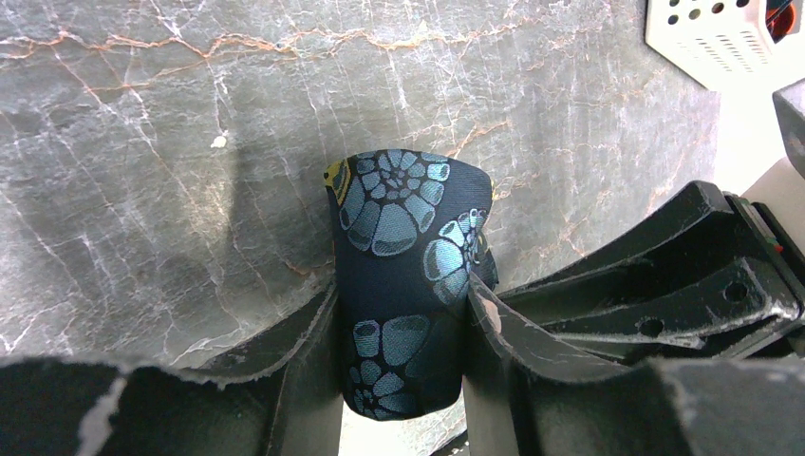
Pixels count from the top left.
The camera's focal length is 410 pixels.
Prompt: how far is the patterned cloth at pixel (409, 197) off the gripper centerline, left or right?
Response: 2 millimeters to the right

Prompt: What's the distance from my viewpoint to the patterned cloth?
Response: about 108 millimeters

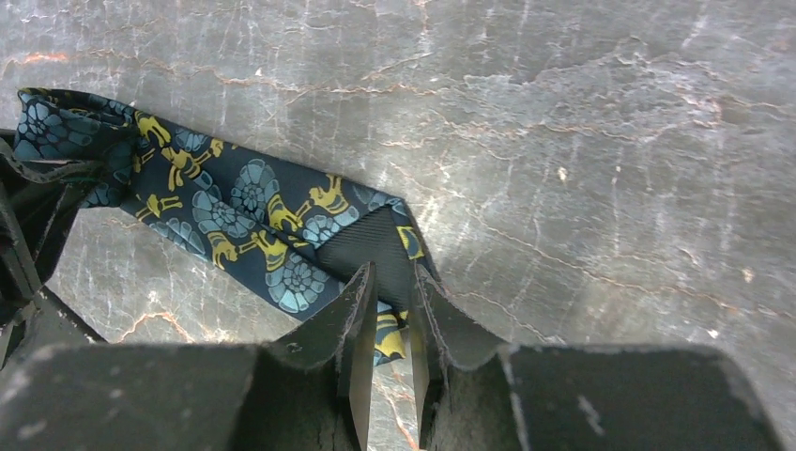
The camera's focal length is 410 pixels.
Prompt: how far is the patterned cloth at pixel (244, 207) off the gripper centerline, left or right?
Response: 82 millimeters to the left

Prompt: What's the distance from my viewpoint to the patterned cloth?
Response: about 223 millimeters

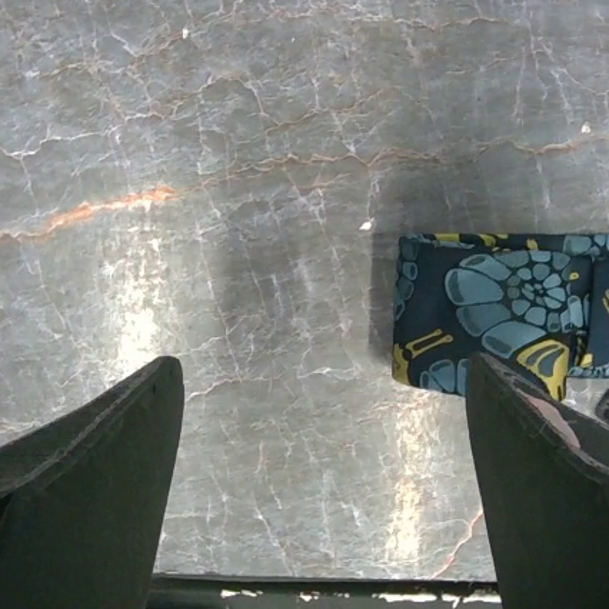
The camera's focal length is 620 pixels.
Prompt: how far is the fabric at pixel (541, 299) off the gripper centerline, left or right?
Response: 76 millimeters to the right

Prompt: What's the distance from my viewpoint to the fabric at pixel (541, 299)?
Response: about 215 millimeters

